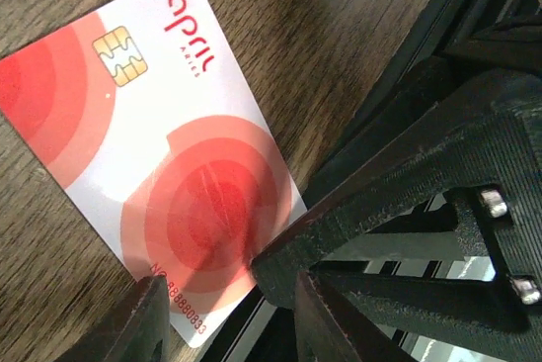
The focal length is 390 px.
the card at <132, 103> side relative to gripper (left/right): left
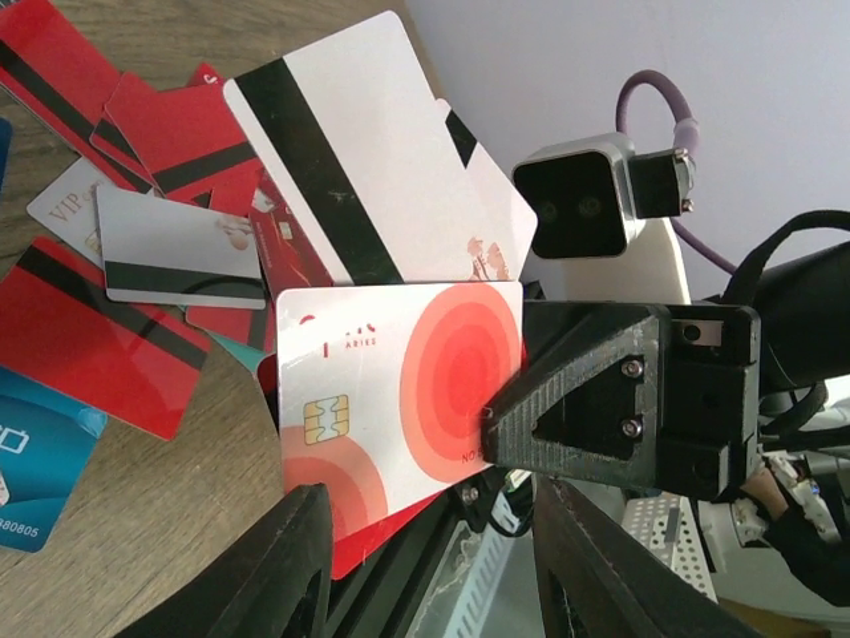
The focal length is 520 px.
the red card at <55, 72> side relative to gripper (left/right): left
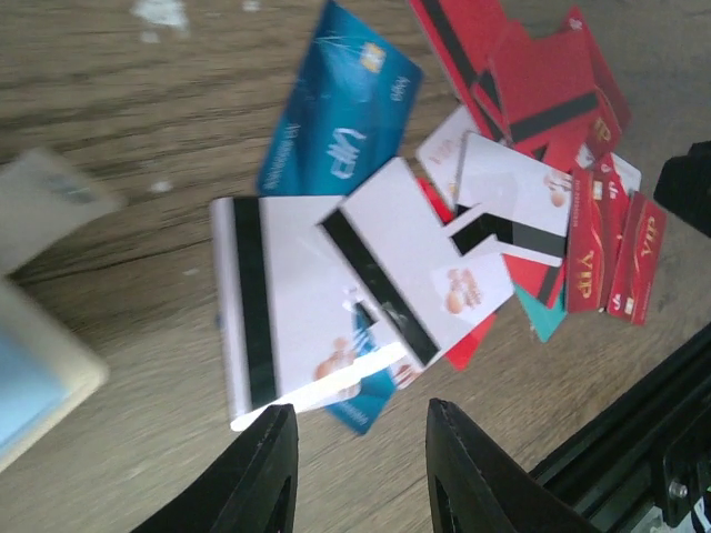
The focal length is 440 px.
the red VIP card at <646, 224> side relative to gripper (left/right): right
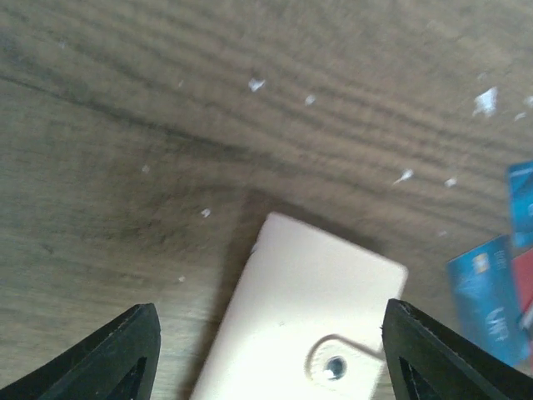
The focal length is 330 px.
the blue VIP card at <520, 172> side relative to gripper (left/right): right
